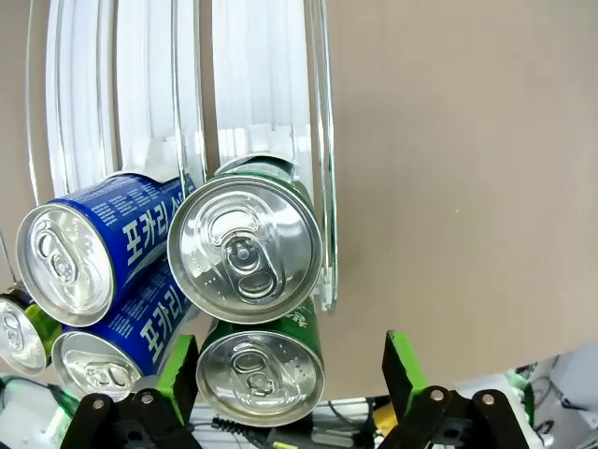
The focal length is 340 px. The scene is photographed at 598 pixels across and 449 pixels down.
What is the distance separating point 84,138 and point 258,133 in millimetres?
139

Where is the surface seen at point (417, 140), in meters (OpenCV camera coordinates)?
(0.087, -0.069, 0.236)

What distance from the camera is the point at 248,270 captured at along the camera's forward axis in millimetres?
108

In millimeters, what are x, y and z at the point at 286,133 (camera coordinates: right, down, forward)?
(-9, -69, 227)

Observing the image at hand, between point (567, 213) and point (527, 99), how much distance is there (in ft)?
0.396

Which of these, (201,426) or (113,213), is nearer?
(113,213)

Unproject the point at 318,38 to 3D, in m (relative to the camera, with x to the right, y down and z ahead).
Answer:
(0.013, -0.136, 0.212)

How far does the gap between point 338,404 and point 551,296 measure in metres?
0.358

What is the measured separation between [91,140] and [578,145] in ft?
1.409

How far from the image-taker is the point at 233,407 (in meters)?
0.127

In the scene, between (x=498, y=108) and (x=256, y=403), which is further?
(x=498, y=108)

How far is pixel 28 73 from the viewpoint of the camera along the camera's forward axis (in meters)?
0.202

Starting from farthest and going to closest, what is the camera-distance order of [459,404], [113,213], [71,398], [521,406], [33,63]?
[71,398] → [521,406] → [33,63] → [113,213] → [459,404]

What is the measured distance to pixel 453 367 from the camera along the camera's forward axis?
0.989 ft

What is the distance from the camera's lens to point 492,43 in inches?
8.39

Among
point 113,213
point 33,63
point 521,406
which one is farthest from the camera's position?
point 521,406

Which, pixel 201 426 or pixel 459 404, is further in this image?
pixel 201 426

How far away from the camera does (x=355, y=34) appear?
0.695ft

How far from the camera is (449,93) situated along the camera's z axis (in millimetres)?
226

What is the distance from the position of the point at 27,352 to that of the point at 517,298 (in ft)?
1.296

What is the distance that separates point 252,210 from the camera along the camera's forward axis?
104 mm

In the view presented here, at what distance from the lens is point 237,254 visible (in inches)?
4.22

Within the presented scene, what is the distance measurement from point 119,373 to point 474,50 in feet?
1.018
